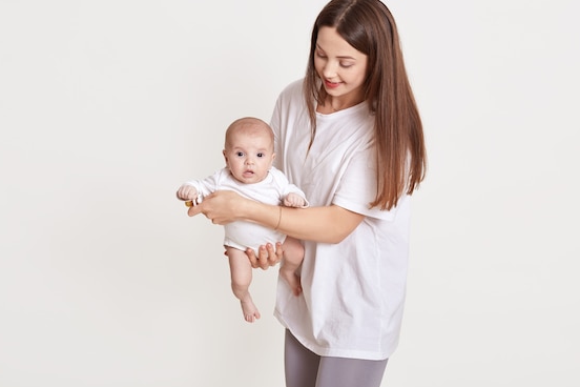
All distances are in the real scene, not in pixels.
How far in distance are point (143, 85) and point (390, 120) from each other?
1655 millimetres

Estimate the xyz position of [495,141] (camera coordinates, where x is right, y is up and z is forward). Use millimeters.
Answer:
(963, 244, 3992)

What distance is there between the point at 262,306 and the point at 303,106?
151 centimetres

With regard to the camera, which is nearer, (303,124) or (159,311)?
(303,124)

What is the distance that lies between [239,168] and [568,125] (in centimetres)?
217

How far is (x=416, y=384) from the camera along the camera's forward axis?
4149 mm

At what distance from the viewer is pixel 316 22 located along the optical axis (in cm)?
245

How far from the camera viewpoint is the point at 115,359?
402cm

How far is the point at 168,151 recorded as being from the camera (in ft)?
12.4

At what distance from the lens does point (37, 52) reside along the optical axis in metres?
3.75

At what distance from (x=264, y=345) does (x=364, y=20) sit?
2071 mm

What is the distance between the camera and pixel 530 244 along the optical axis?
13.6 feet

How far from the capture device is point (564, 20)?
396cm

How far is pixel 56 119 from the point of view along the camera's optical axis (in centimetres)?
381

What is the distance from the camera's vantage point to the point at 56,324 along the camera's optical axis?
13.1 feet

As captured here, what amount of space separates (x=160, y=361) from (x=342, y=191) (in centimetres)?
190

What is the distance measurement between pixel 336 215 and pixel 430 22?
170cm

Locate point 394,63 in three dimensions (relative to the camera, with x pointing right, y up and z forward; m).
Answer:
(0.29, 0.36, 2.39)

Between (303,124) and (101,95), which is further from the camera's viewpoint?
(101,95)

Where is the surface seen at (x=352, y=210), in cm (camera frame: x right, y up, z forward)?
(18, -5, 247)

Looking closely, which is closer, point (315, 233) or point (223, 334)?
point (315, 233)
